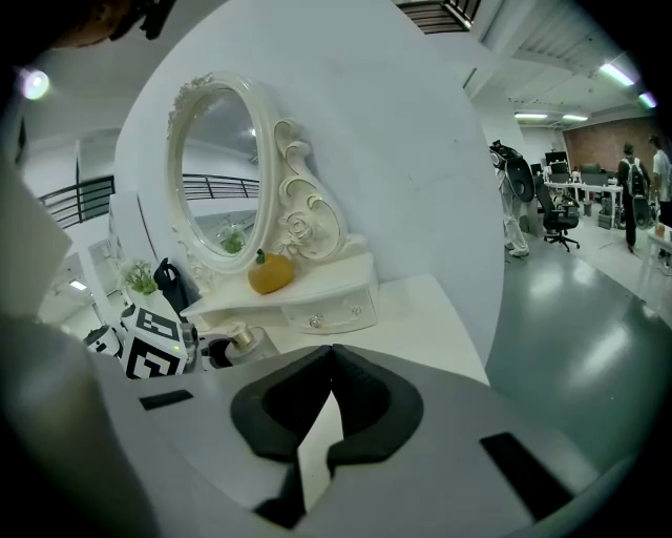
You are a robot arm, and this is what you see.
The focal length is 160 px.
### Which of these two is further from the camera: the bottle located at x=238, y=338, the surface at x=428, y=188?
The surface at x=428, y=188.

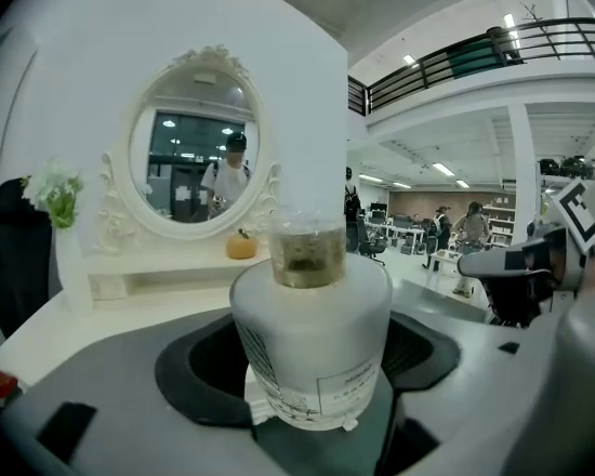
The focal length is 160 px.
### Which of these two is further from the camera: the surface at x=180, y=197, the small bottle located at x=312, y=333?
The surface at x=180, y=197.

